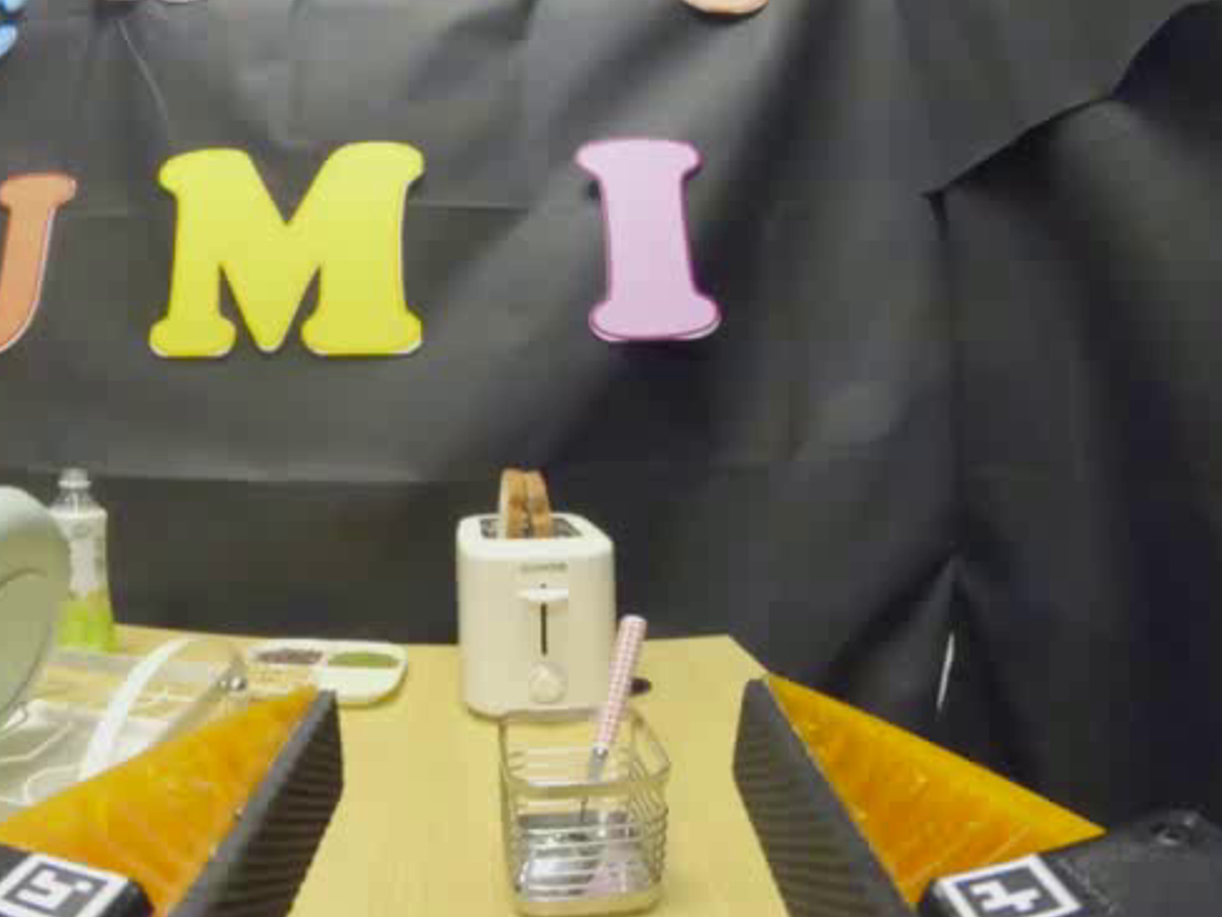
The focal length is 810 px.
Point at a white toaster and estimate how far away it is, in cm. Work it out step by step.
Location: (534, 577)
Edge pixels: (458, 616), (615, 610)
Size in pixels = √((615 − 458)² + (616 − 610)²) = 157 px
Real size ≈ 12.1 cm
Distance from the camera = focal length × real size ÷ size in pixels = 810 × 12.1 ÷ 157 = 62.4 cm
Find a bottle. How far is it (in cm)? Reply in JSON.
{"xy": [88, 607], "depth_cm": 64.7}
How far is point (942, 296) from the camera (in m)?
1.010
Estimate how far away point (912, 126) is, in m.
1.029
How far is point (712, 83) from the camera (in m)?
1.034
